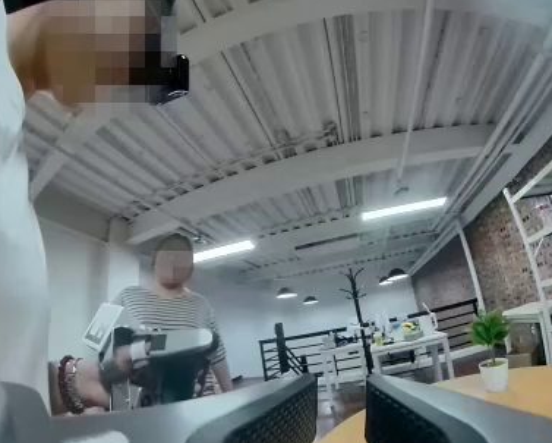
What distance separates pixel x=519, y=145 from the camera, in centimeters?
166.1 centimeters.
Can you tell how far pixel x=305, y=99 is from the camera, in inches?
81.4 inches.
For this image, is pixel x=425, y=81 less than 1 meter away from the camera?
Nope.
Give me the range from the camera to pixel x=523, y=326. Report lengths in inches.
61.8 inches.
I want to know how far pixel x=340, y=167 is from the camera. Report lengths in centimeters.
242.0 centimeters.
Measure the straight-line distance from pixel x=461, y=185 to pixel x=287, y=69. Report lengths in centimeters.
271.0 centimeters.
